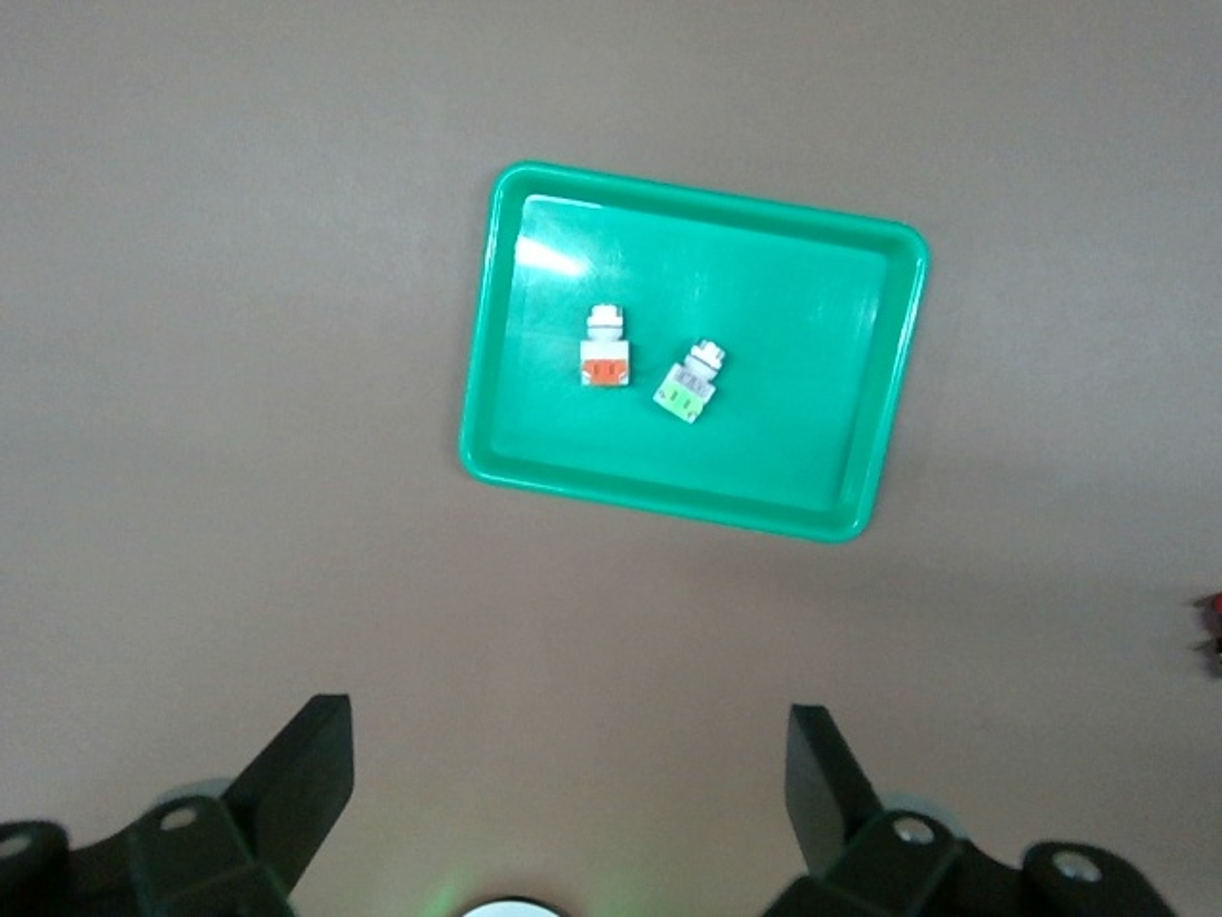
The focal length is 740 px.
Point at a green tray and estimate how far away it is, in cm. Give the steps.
Position in the image: (808, 295)
Endpoints: (477, 317), (899, 388)
Span in the image = √((899 − 477)² + (388 − 317)²) = 428 px
Real span ≈ 33.5 cm
Distance = focal length × real span / span in the image = 740 × 33.5 / 428 = 57.9 cm
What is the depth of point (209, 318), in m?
0.61
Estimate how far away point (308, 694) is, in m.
0.67
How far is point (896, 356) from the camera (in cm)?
57.3
